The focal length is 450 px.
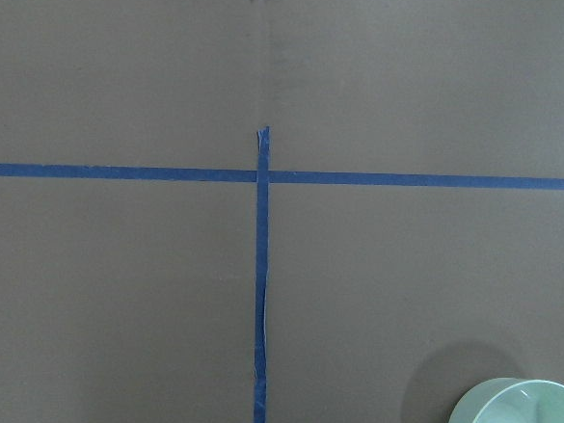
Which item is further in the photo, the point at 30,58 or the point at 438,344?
the point at 438,344

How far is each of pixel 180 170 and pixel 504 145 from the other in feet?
0.923

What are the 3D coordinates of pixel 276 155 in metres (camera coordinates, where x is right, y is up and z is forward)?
(-0.005, 0.046, 0.368)

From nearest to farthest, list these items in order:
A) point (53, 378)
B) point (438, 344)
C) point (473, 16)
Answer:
point (53, 378)
point (438, 344)
point (473, 16)

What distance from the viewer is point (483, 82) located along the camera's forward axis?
1.318ft

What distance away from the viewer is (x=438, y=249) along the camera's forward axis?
38.3cm

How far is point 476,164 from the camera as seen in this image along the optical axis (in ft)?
1.294

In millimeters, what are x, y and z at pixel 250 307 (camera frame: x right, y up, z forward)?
(-25, -77, 356)

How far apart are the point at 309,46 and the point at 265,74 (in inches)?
1.80

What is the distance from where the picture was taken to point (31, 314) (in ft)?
1.085

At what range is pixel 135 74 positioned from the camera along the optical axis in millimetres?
356

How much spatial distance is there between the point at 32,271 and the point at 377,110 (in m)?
0.304

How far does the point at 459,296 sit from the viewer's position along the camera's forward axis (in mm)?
383

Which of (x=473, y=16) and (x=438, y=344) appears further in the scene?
(x=473, y=16)

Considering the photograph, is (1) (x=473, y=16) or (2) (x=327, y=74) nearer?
(2) (x=327, y=74)

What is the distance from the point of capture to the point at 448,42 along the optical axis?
0.400 metres

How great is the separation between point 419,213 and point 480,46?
0.529 ft

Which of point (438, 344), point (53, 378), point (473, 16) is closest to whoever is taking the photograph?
point (53, 378)

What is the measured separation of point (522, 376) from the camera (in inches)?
15.20

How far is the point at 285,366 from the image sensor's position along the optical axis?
35.6cm

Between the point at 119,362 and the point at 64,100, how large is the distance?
207mm

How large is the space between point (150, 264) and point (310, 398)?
0.166m

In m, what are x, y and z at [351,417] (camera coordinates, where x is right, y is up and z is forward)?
(0.056, -0.167, 0.361)
